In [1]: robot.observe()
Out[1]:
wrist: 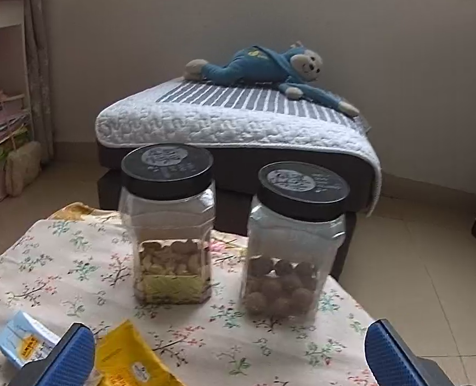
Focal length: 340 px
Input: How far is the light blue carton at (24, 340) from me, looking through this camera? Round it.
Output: 10 in
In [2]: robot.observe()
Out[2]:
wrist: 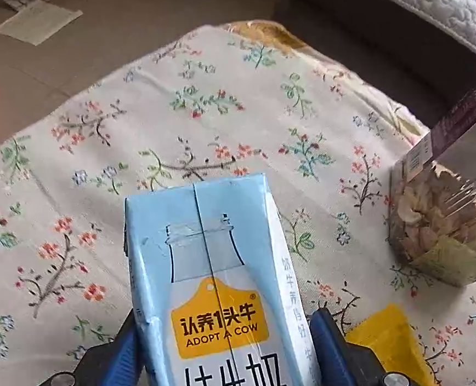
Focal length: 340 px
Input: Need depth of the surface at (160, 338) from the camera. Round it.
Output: 3 in
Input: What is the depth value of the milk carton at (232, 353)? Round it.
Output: 3 in
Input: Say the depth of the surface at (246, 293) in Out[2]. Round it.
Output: 4 in
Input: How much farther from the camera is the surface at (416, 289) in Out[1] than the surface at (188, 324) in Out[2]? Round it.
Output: 28 in
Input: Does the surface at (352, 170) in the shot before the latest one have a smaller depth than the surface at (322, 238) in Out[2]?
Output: no
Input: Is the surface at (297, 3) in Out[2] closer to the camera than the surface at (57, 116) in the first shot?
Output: yes
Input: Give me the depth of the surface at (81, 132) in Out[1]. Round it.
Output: 50 in
